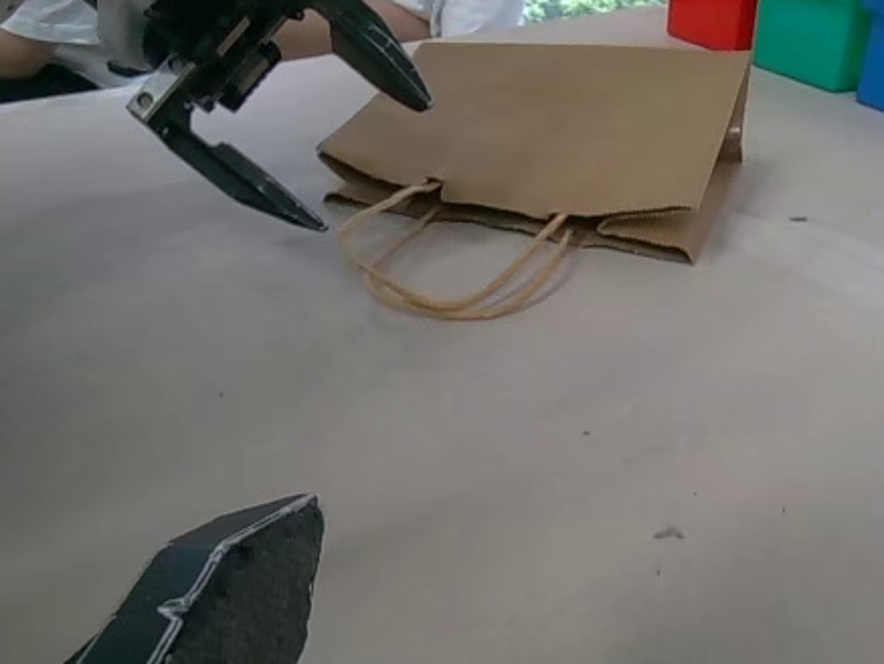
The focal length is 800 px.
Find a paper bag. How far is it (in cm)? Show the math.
Pixel: (585, 146)
Endpoints: (342, 176), (726, 185)
Apparent size = sqrt((726 - 342)^2 + (185 - 176)^2) = 384 px
True size ≈ 19.8 cm
Depth = focal length * true size / apparent size = 800 * 19.8 / 384 = 41.2 cm
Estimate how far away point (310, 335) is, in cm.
30.2
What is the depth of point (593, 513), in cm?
22.9
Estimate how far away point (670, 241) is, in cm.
35.4
